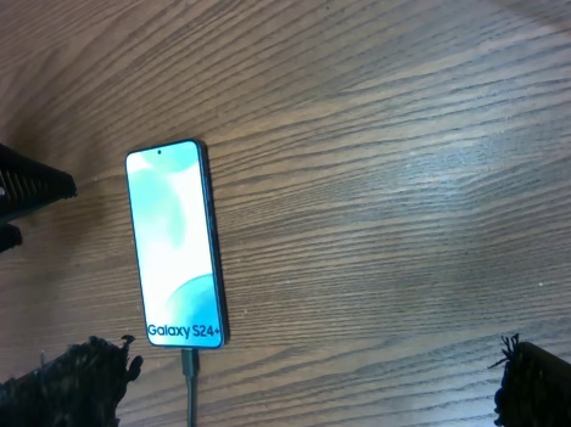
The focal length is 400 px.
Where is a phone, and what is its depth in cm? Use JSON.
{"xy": [168, 175], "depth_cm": 29.8}
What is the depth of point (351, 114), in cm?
25.5
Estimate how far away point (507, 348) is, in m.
0.231
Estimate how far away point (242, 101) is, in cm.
28.2
